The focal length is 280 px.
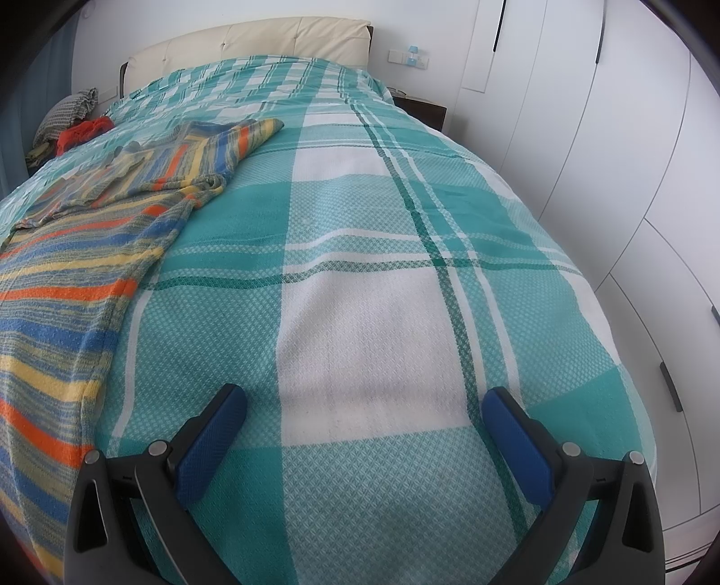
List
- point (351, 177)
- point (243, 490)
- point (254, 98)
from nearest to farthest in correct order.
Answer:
point (243, 490)
point (351, 177)
point (254, 98)

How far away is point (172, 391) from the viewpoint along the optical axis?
81 mm

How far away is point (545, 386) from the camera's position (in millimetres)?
96

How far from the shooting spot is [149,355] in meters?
0.087

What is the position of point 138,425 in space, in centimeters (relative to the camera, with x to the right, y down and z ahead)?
(-8.2, 4.2, 6.9)

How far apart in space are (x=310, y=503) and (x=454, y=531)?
45 mm

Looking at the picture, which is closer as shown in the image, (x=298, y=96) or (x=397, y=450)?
(x=397, y=450)

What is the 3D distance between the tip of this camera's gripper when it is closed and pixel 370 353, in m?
0.036

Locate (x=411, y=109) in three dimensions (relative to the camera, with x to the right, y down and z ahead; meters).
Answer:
(0.254, -1.077, 1.188)

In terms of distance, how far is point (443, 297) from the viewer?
0.120m

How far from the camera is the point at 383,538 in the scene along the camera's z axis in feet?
0.200

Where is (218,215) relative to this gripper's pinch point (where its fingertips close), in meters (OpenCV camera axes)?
(-0.091, -0.095, 0.019)

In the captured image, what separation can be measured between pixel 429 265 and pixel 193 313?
111mm

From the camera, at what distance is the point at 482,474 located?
75 mm

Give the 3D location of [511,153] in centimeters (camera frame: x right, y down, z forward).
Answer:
(67.8, -71.9, 99.0)

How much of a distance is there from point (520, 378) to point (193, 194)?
8.78 inches

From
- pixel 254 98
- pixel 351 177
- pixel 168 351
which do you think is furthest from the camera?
pixel 254 98

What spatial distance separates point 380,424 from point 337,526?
36mm

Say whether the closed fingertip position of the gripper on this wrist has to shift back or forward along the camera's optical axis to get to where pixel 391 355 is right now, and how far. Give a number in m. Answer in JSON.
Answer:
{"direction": "back", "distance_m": 0.029}

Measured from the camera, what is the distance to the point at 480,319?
0.114 m

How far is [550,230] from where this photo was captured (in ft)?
2.745

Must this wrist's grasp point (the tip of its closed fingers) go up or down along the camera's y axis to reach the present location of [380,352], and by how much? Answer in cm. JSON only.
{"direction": "up", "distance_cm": 2.1}

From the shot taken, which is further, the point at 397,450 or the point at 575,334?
the point at 575,334

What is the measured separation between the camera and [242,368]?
9.1cm

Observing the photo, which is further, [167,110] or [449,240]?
[167,110]

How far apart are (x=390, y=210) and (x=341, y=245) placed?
1.85 inches

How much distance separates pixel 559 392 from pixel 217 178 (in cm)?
25.0
